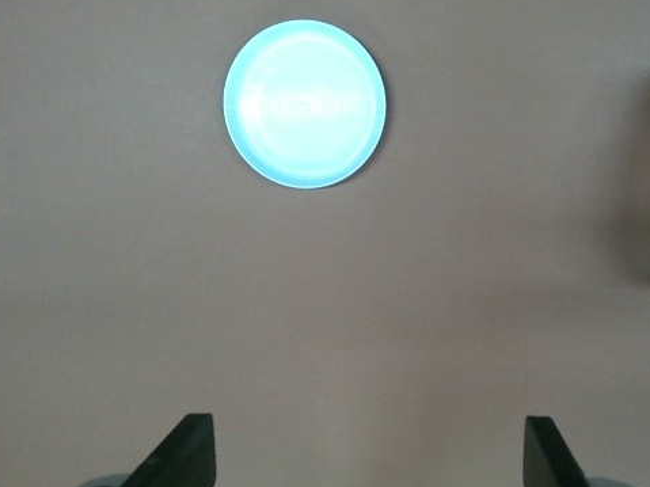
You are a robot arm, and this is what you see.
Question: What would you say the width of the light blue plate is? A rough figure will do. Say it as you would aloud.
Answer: Seven inches.

